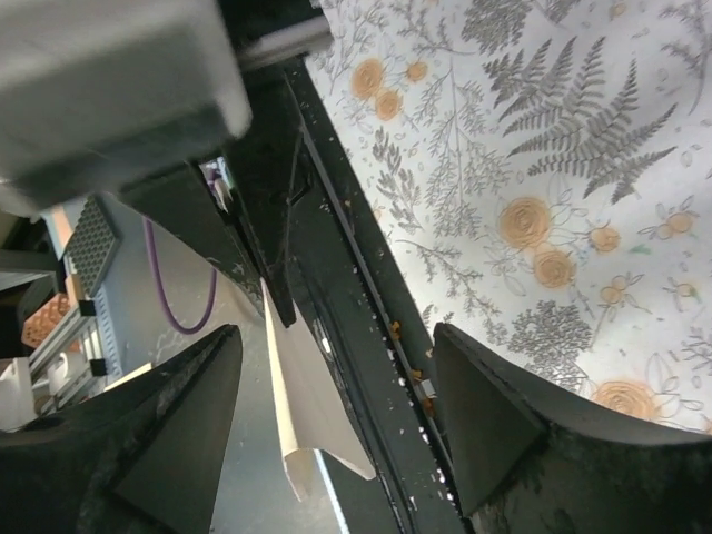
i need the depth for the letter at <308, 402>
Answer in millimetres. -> 176 mm.
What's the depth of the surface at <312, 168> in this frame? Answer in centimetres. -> 51.2 cm.
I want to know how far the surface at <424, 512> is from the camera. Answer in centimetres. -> 40.7 cm.
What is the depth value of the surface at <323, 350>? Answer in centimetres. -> 47.8 cm.
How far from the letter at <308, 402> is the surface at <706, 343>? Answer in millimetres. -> 266 mm.
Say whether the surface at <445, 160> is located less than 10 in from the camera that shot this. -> No.
